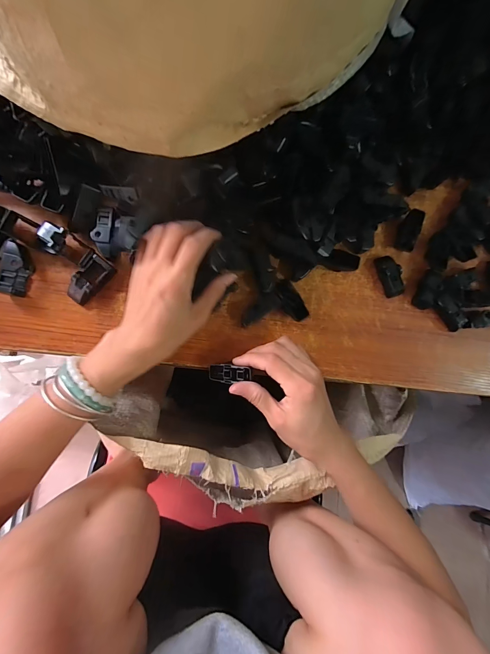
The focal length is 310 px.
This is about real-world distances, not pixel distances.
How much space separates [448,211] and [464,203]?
0.019 m

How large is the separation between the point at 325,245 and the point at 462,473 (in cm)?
72.2

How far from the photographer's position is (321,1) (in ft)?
0.529

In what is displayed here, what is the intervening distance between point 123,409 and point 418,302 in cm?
34.8

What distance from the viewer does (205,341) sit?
32.0 cm

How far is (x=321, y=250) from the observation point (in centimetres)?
31.0

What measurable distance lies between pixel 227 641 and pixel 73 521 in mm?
132

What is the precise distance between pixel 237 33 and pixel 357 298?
259mm

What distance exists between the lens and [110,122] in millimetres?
214

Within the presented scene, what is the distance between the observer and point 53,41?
16.7 cm

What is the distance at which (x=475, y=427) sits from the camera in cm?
61.9

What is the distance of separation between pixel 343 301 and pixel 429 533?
0.989m

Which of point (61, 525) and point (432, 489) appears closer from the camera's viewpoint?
point (61, 525)

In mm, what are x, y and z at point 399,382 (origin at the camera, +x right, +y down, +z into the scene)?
(171, 62, 345)

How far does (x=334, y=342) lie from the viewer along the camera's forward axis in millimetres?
341

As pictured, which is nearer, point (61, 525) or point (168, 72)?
point (168, 72)

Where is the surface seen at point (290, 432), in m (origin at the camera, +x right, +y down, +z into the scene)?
(0.040, 0.093, 0.276)

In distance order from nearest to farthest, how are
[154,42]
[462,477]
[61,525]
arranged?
[154,42] → [61,525] → [462,477]

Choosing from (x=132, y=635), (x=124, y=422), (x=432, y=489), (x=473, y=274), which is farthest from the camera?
(x=432, y=489)

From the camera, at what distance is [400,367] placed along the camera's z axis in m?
0.348

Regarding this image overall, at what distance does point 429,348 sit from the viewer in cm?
35.3

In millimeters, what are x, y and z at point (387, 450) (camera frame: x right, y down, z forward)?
(163, 142, 359)

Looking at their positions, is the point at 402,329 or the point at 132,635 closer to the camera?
the point at 132,635
